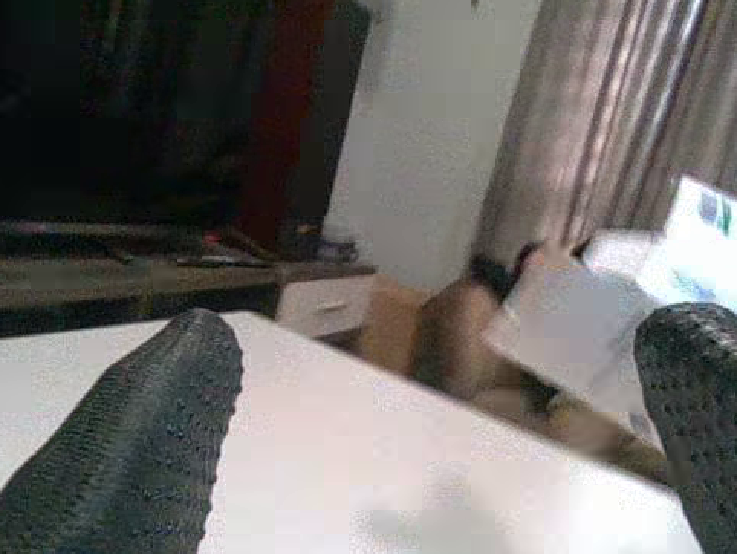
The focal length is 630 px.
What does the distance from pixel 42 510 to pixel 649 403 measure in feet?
0.259

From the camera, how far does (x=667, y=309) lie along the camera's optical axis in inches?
3.60

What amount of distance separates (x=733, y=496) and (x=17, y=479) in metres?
0.078

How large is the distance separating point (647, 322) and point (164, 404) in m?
0.070

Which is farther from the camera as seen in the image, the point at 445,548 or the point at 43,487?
the point at 445,548

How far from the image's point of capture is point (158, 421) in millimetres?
70

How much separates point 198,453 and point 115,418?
1.5 centimetres

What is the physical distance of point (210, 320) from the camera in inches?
3.61

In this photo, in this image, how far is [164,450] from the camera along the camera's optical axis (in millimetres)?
69

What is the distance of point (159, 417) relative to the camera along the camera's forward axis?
7.0cm

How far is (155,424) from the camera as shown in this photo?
0.225 feet

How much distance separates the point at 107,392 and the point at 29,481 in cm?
1.3

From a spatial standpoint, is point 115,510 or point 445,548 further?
point 445,548

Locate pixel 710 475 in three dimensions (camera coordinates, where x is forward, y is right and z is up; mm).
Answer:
(76, 42, -24)

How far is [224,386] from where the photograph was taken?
0.088m

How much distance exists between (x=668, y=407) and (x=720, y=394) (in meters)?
0.012

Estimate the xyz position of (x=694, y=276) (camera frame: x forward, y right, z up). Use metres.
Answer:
(0.211, 0.112, 0.000)

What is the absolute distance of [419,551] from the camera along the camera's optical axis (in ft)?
1.469

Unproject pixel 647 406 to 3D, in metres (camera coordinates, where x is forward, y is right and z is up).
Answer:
(0.091, 0.041, -0.019)

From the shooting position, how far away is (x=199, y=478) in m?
0.079
